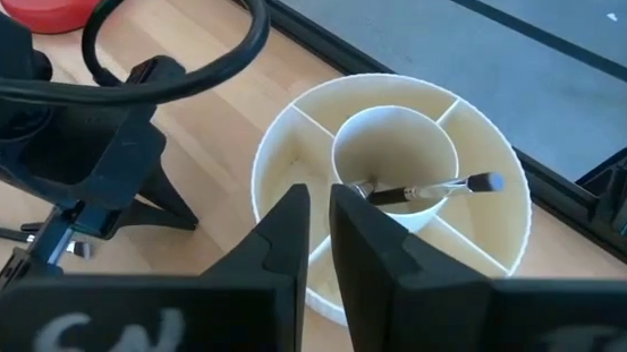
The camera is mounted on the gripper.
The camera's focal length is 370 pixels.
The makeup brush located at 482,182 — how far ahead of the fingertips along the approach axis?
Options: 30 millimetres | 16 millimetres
30 millimetres

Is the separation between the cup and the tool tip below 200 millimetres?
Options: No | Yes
Yes

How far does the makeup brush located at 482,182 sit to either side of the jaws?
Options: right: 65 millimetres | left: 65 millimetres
right: 65 millimetres

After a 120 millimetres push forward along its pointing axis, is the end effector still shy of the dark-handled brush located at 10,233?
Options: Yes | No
Yes

